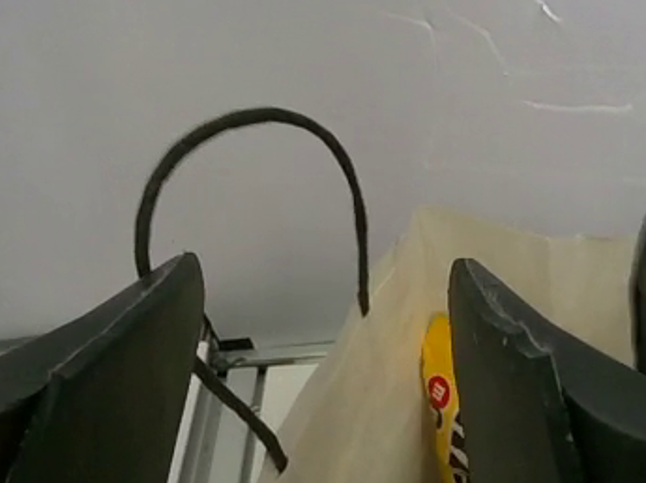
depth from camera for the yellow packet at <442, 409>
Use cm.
28.0 centimetres
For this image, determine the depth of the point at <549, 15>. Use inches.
14.0 inches
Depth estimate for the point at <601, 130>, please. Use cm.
39.9 centimetres
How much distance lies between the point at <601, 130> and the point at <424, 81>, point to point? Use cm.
10.4 centimetres
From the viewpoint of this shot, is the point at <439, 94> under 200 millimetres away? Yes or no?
no
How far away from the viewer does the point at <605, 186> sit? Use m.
0.425 metres
